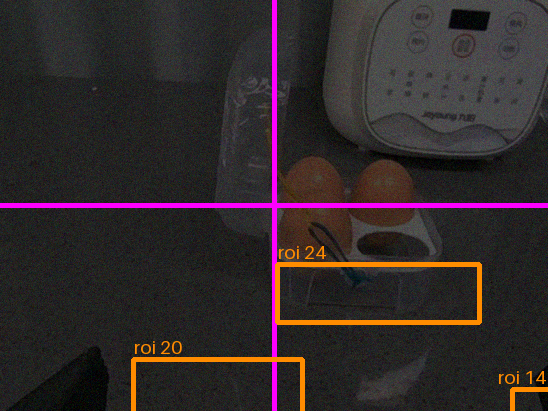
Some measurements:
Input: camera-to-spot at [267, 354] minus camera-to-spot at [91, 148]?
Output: approximately -244 millimeters
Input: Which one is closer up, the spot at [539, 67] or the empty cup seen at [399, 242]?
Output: the empty cup seen at [399, 242]
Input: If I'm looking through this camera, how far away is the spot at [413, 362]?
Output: approximately 270 millimeters
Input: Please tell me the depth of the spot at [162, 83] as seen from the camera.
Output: approximately 728 millimeters
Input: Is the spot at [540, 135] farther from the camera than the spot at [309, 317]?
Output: yes
